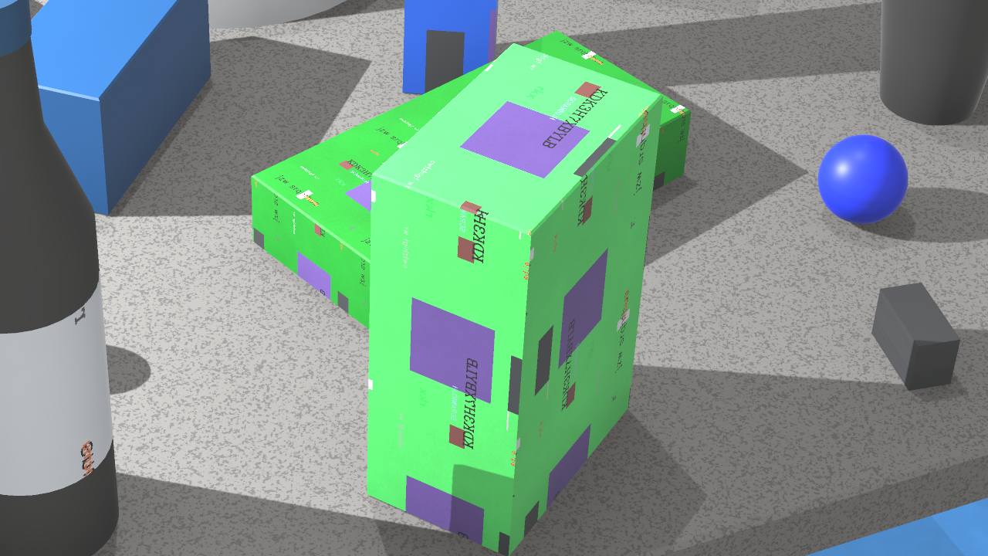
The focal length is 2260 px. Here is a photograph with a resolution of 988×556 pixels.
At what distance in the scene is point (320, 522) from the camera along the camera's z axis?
85.1 centimetres

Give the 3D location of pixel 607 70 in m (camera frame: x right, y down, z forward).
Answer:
(0.052, -0.095, 1.034)

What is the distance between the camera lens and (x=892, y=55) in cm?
106.4

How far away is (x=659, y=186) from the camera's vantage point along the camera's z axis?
3.365ft

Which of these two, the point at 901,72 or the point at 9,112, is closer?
the point at 9,112

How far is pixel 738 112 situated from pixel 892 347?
186mm

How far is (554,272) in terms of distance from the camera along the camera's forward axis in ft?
2.552

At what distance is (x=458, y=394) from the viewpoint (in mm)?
806

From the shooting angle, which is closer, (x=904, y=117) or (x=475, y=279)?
(x=475, y=279)

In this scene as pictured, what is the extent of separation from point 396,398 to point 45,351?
0.436 feet

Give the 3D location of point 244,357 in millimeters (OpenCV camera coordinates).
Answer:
(-102, 32, 923)

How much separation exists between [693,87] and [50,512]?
422 millimetres

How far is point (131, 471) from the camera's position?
2.848 ft

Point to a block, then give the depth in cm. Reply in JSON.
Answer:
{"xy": [915, 336], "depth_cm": 91.5}

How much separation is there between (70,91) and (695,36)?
331 millimetres

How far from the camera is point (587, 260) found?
80.4 centimetres

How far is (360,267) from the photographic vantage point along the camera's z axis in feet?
3.032

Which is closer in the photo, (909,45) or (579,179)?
(579,179)
